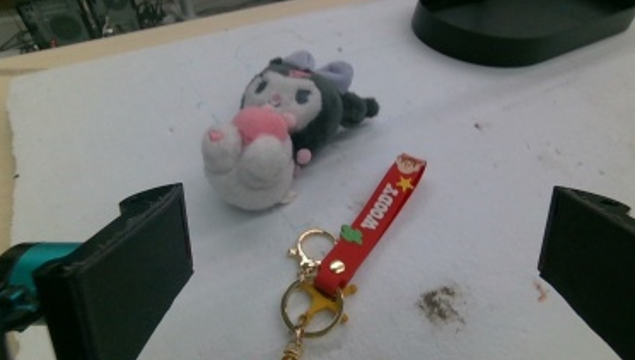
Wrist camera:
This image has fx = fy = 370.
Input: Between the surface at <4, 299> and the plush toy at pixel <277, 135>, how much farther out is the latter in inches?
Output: 5.2 inches
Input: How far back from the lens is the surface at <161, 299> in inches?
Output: 3.1 inches
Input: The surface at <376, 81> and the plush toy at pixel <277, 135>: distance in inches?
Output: 6.3 inches
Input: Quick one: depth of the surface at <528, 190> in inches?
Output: 9.4 inches
